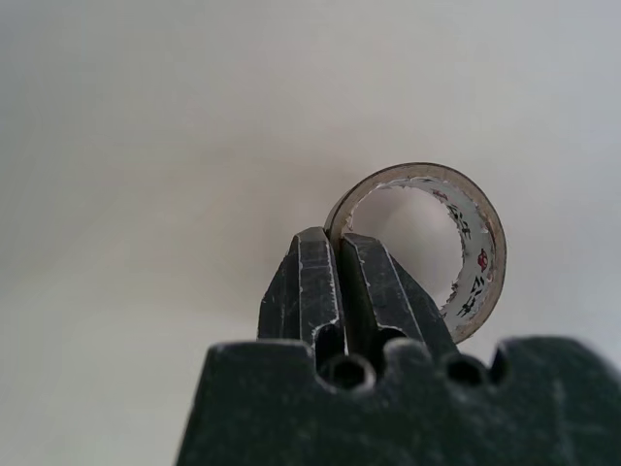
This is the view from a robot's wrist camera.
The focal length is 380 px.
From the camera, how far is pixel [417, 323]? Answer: 6.5 centimeters
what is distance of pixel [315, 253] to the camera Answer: 8.2 centimeters
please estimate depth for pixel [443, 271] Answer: 12.7 centimeters
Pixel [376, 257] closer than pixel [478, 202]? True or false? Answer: true
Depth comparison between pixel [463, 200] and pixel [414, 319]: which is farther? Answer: pixel [463, 200]
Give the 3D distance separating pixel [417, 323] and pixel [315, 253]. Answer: 2.7 centimeters
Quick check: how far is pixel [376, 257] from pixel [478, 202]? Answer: 4.9 centimeters
